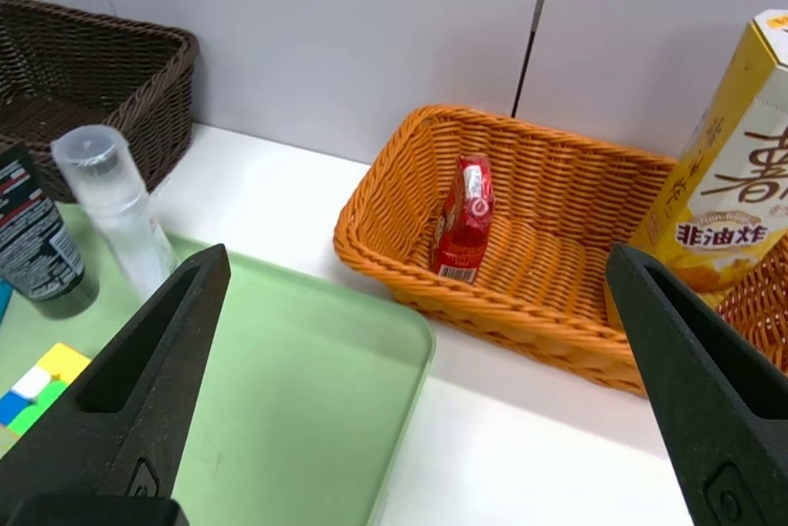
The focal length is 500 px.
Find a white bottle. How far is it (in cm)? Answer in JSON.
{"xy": [92, 155], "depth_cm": 28.4}
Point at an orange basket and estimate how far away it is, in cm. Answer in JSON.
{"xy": [575, 184], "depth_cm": 41.6}
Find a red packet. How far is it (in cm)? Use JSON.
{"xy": [470, 203], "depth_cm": 33.7}
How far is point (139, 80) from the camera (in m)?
0.524
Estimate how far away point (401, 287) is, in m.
0.317
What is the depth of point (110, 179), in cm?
29.6
